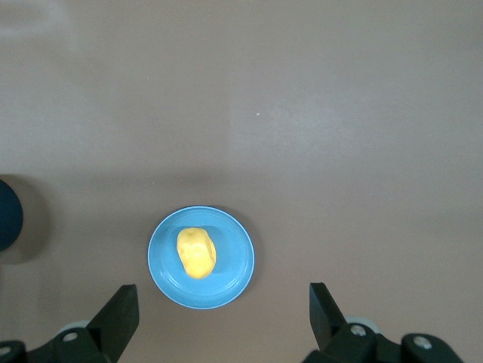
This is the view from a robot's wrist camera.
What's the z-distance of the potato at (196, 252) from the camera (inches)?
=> 19.8 in
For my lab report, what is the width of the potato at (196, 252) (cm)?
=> 6.2 cm
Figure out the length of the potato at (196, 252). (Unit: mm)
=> 89 mm
